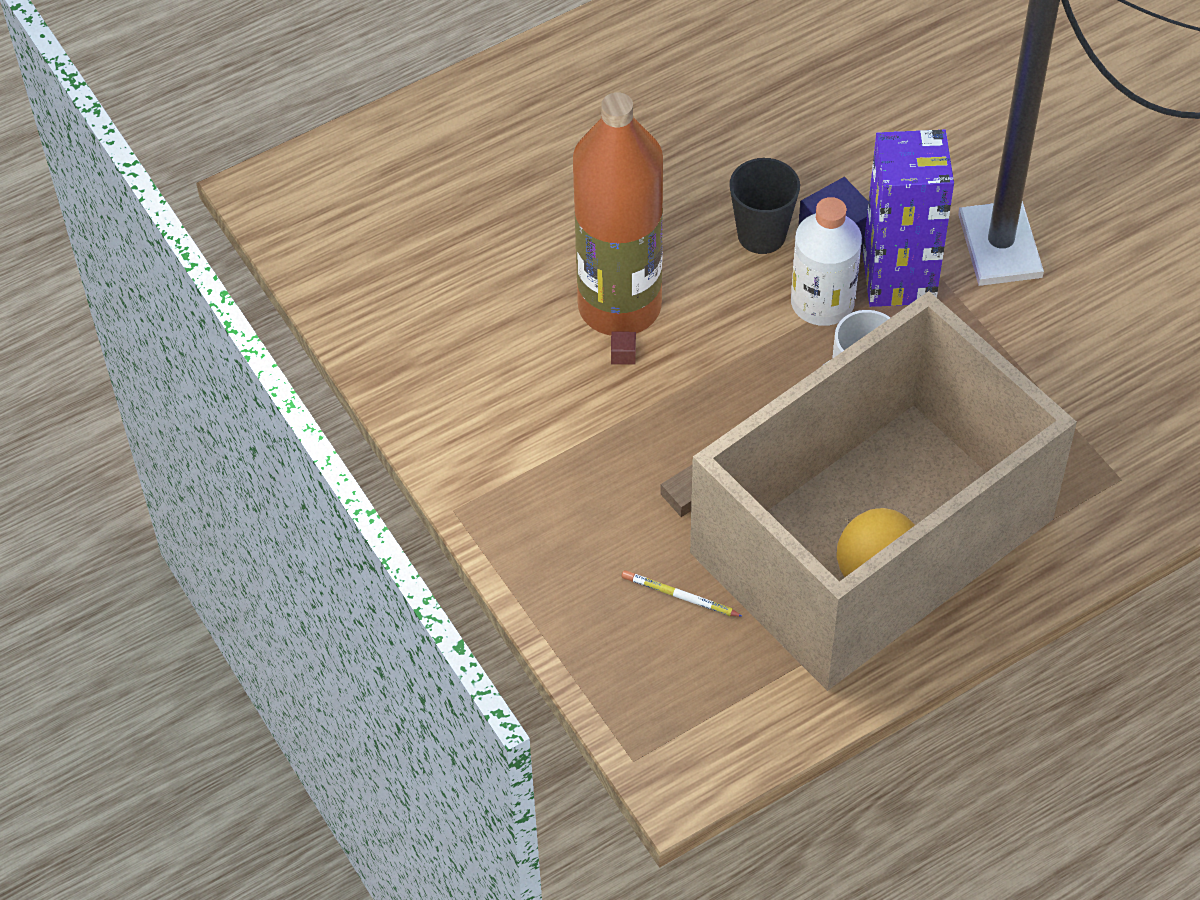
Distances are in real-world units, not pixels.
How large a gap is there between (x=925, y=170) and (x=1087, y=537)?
0.394m

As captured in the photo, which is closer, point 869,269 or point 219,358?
point 219,358

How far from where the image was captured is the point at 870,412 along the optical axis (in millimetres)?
2599

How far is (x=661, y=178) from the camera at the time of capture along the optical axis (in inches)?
100.70

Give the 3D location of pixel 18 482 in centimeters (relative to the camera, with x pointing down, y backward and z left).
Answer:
(4.2, -341.4, 75.8)

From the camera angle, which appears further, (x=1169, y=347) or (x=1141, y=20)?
(x=1141, y=20)

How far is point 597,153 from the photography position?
98.98 inches

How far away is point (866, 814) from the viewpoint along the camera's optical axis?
313.2cm

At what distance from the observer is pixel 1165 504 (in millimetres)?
2594

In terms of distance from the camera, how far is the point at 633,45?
115.93 inches

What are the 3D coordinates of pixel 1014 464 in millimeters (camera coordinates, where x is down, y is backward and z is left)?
(13, -2419, -383)

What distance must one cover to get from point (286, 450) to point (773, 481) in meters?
0.525

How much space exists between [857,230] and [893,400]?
179mm

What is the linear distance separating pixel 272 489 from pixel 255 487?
0.081m

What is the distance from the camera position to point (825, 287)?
2668 millimetres

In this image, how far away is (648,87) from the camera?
9.545ft

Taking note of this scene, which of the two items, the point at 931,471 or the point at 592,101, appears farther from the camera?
the point at 592,101
